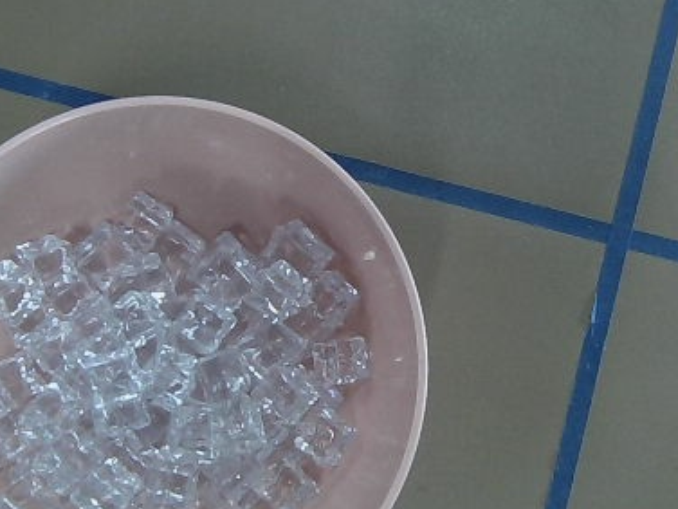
Question: At what distance from the camera does the spot at (516, 255) appear, in mm?
Answer: 399

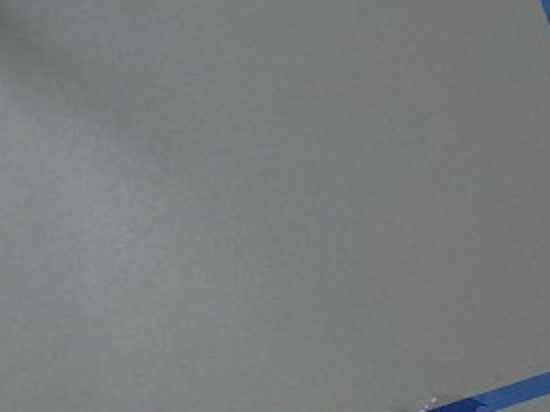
Question: At what distance from the camera does the spot at (47, 401) appear, in mm?
Answer: 538

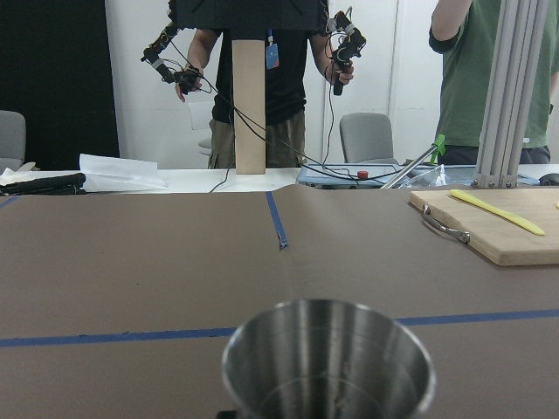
Question: At what distance from the camera does the spot at (211, 292) appear, in mm?
Answer: 368

